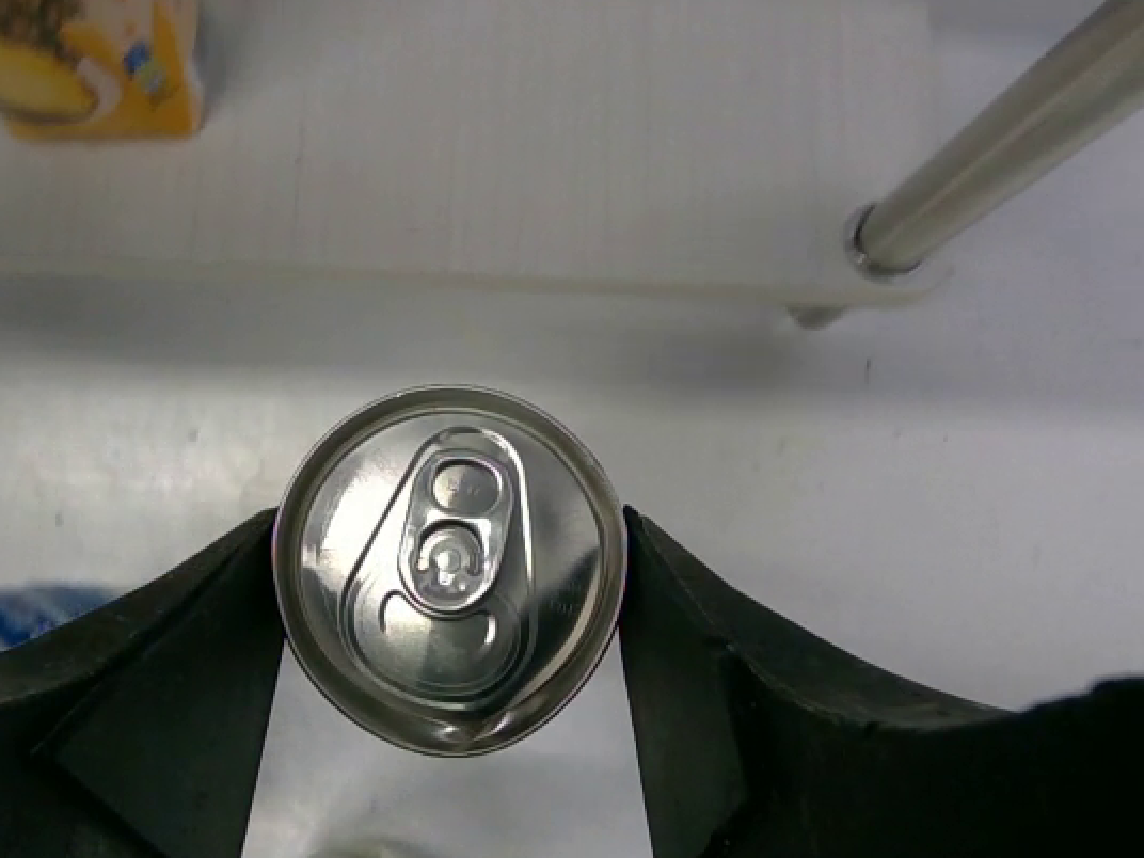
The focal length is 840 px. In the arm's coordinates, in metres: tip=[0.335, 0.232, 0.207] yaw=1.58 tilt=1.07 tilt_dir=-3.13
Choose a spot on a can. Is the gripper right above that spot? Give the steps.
Can: pixel (449, 549)
Spot straight below the gripper: (452, 532)
Offset right in the picture ≈ 0.001 m
Offset up in the picture ≈ -0.003 m
Picture right, in the arm's axes = (cos(yaw), sin(yaw)) = (cos(1.58), sin(1.58)) = (-0.009, 1.000)
Picture up, in the arm's axes = (-sin(yaw), cos(yaw)) = (-1.000, -0.009)
Move = offset right × picture right + offset up × picture up = 0.001 × (-0.009, 1.000) + (-0.003) × (-1.000, -0.009) = (0.003, 0.001) m
Goal = tip + move = (0.335, 0.232) + (0.003, 0.001) = (0.338, 0.233) m
Length of the move = √(0.003² + 0.001²) = 0.003 m
Lined up (within 0.02 m)? 0.003 < 0.02, so yes
